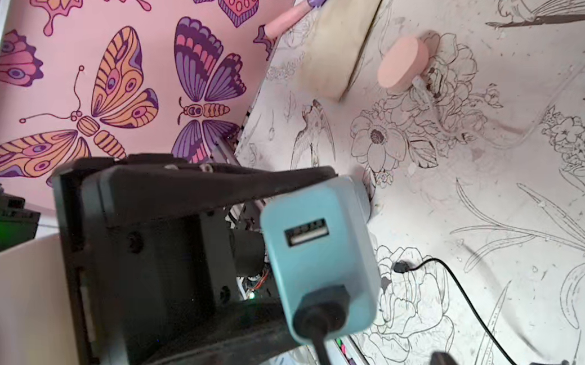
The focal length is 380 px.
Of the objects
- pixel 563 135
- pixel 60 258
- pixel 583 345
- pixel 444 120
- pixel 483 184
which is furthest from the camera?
pixel 444 120

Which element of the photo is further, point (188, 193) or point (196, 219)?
point (196, 219)

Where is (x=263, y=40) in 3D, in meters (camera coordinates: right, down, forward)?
(-0.056, -0.268, 0.757)

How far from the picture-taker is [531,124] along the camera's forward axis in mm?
293

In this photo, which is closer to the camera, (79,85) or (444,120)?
(444,120)

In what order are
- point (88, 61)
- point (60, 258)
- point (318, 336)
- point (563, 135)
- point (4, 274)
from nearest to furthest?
point (318, 336), point (4, 274), point (60, 258), point (563, 135), point (88, 61)

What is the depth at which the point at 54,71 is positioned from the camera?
2.128 ft

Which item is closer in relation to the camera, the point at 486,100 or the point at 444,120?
the point at 486,100

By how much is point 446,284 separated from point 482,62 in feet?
0.64

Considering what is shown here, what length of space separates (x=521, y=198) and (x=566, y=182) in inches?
1.33

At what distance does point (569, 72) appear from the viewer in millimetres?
275

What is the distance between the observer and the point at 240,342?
0.14 metres

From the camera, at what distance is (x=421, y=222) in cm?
36.6

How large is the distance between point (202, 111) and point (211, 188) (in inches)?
26.38

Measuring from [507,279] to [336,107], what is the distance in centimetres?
29.5

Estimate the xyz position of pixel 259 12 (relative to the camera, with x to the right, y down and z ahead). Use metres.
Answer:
(-0.060, -0.310, 0.730)

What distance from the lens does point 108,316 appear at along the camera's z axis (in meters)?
0.14

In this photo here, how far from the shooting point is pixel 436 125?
14.54 inches

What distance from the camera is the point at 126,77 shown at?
2.279 ft

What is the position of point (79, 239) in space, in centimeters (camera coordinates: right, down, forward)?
(-7.9, 1.9, 15.2)

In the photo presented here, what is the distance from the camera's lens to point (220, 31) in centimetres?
71.7

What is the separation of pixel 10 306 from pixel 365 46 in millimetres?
445

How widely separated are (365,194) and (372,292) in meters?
0.33
